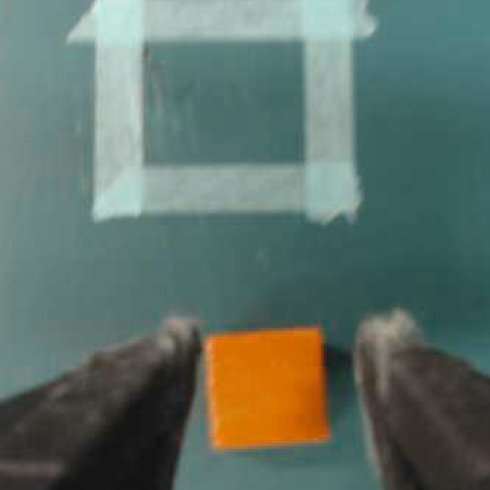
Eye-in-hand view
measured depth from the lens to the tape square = 24 centimeters
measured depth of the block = 20 centimeters
